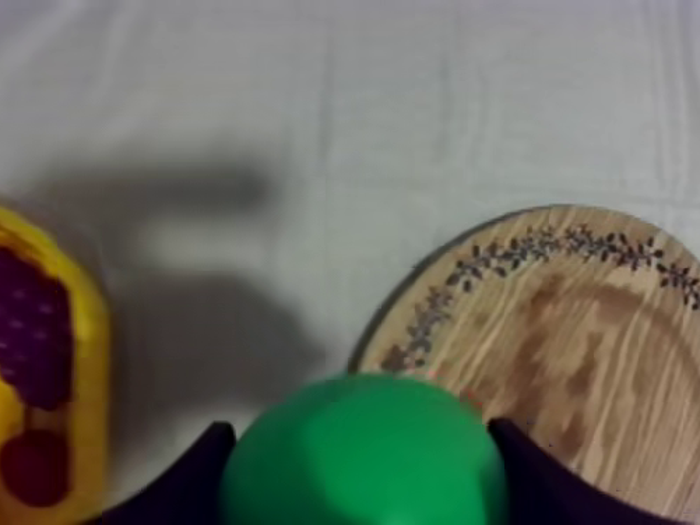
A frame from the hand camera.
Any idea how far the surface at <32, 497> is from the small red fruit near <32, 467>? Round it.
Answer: approximately 0.02 meters
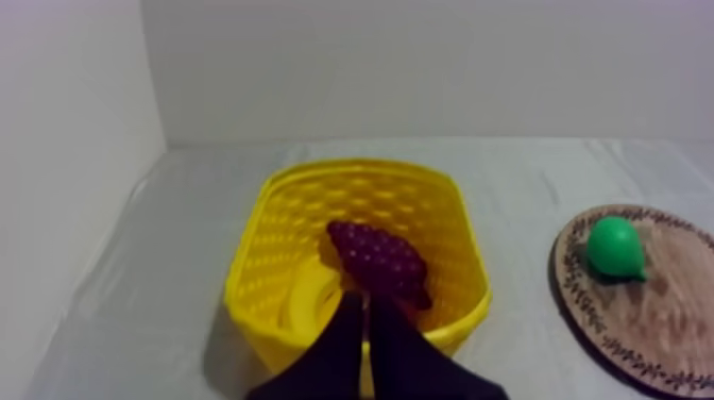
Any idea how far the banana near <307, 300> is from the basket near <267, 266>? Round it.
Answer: approximately 0.05 meters
